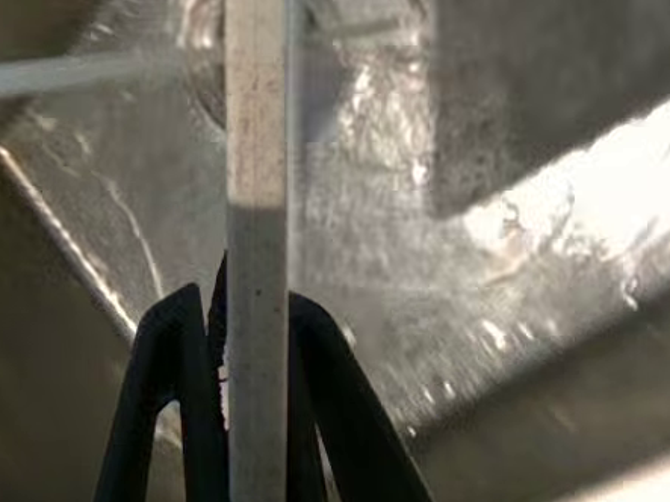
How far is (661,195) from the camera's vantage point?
575 mm

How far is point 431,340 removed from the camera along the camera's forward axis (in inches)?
26.18

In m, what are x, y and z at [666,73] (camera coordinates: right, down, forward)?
(0.166, -0.090, 0.557)

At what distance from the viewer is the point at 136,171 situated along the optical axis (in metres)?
0.73

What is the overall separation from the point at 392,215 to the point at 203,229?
0.14 metres

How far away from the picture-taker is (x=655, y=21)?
55.3cm

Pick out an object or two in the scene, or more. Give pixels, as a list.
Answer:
- cutting board (260,106)

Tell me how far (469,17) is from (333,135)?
0.11 meters

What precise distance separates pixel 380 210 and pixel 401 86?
81 mm

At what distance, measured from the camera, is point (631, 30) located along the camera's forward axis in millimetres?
559

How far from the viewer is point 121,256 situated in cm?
76.5

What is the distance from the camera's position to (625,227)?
1.928ft

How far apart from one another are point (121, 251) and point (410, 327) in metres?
0.24

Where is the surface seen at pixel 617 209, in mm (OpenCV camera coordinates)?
(152, -21, 587)

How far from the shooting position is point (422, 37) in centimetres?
60.9
